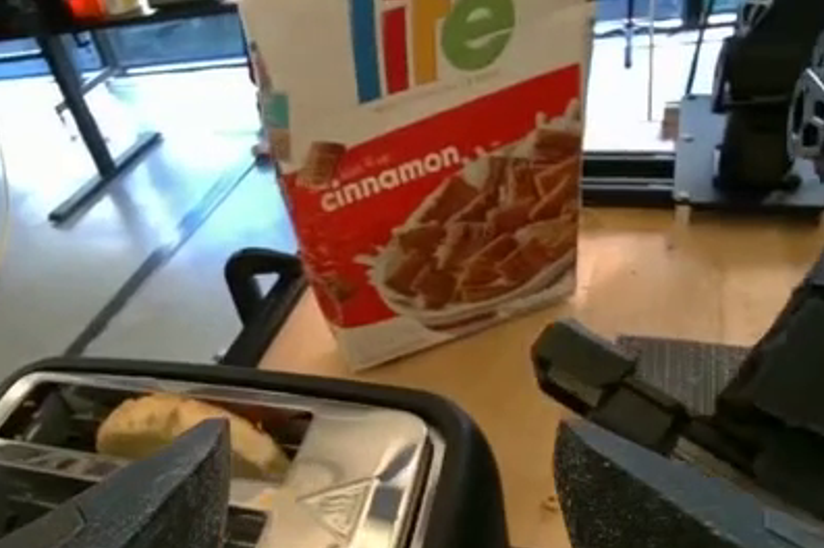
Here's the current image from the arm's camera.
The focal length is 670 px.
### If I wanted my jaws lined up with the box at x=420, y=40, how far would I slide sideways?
4.3 centimeters right.

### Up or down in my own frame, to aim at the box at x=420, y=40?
Up.

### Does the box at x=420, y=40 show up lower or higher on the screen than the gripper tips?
Higher.

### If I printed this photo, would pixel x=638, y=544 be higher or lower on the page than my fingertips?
Lower.

